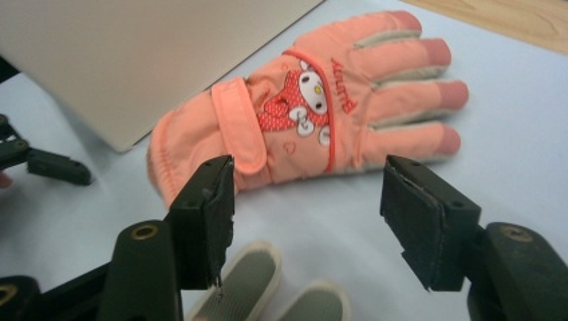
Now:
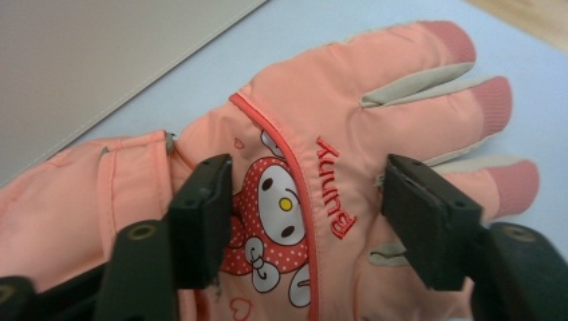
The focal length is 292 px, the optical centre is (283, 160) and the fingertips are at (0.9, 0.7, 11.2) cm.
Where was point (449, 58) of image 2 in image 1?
[402, 26]
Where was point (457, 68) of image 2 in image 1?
[409, 32]
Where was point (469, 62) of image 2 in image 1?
[416, 29]
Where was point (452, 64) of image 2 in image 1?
[404, 29]
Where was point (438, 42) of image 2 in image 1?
[395, 19]
